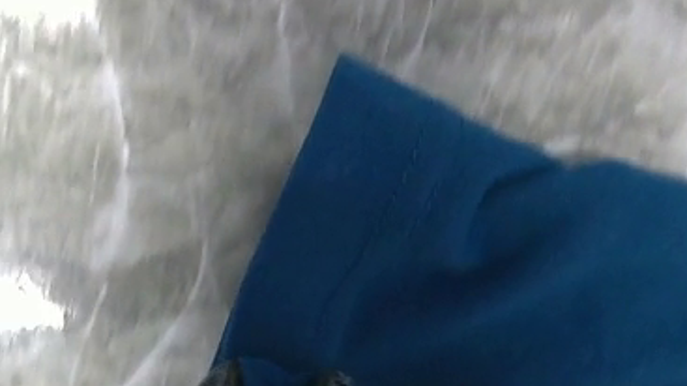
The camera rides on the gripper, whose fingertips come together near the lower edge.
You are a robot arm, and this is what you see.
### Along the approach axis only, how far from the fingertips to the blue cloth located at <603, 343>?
1.6 cm

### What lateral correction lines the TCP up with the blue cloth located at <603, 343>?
right: 7.2 cm

